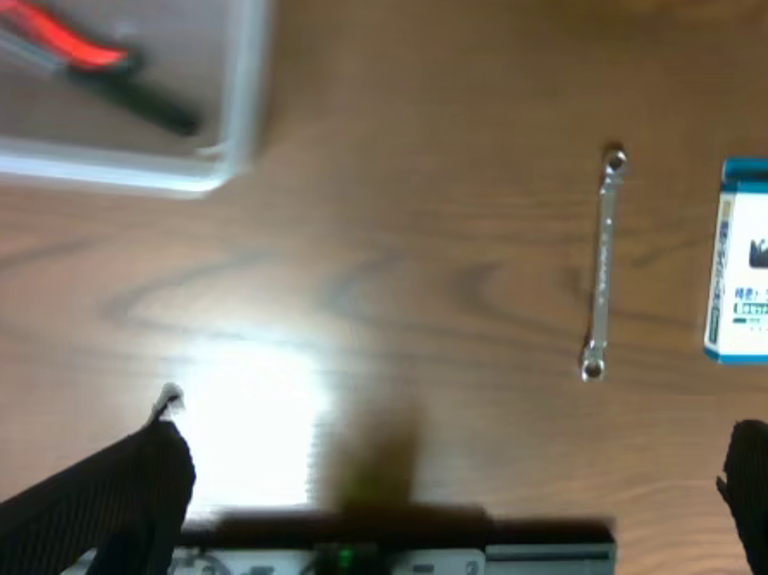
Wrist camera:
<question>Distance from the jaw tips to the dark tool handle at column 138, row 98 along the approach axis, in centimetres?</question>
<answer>Counting only the direction the gripper points, the dark tool handle at column 138, row 98 is ahead of the jaw tips by 29 centimetres.</answer>
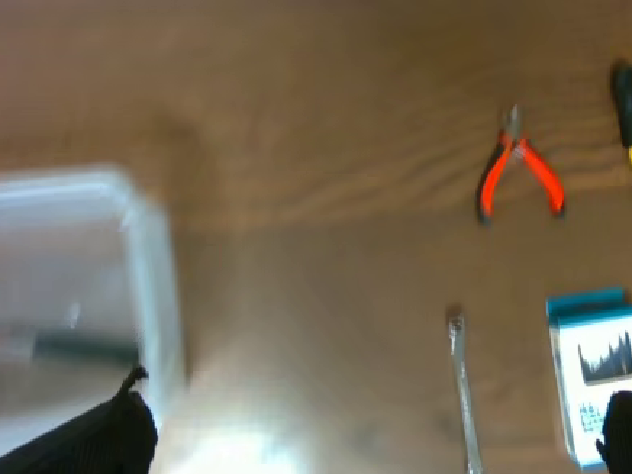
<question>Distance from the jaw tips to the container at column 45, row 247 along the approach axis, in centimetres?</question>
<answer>Counting only the direction the gripper points, the container at column 45, row 247 is ahead of the jaw tips by 29 centimetres.</answer>
